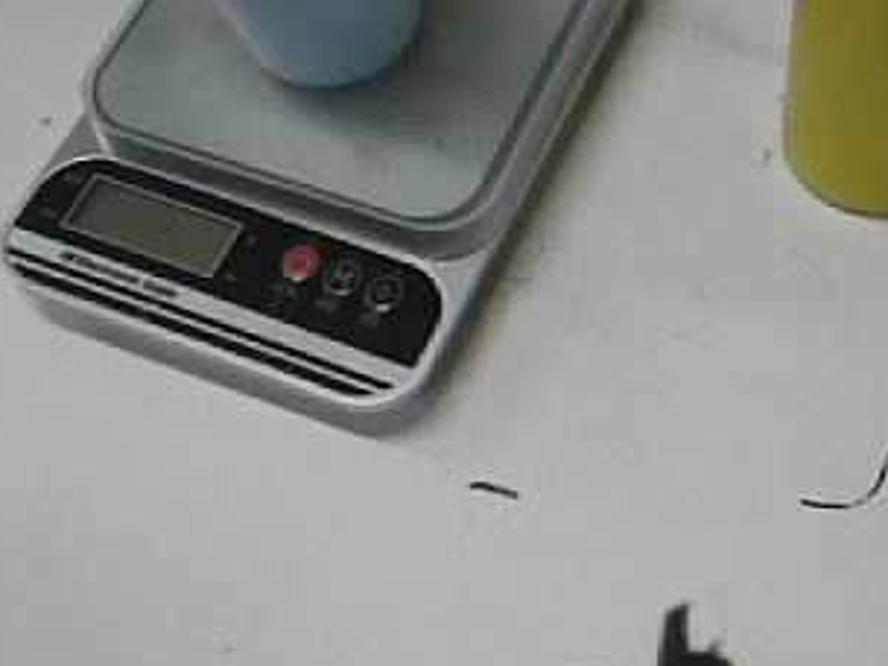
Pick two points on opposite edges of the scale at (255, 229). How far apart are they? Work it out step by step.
Actual size: about 14.7 cm
Edges: (135, 9), (524, 209)
Apparent size = sqrt((524 - 135)^2 + (209 - 9)^2) = 437 px
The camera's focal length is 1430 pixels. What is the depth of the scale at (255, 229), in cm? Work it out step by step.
Distance from the camera = focal length * actual size / apparent size = 1430 * 14.7 / 437 = 48.1 cm
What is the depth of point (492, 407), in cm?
44.3
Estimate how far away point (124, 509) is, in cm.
43.1
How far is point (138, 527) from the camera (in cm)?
42.8
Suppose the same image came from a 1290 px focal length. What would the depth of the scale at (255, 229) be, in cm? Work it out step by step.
Distance from the camera = focal length * actual size / apparent size = 1290 * 14.7 / 437 = 43.4 cm
